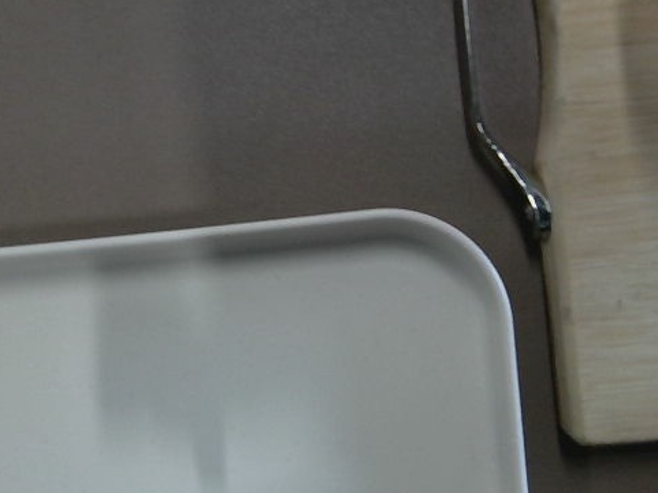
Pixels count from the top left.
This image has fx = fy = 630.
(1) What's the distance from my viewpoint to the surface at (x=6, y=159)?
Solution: Approx. 7.8 inches
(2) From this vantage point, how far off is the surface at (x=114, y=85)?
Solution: Approx. 7.7 inches
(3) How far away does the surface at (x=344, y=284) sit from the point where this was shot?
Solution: Approx. 7.5 inches
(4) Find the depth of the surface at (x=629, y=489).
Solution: Approx. 7.2 inches
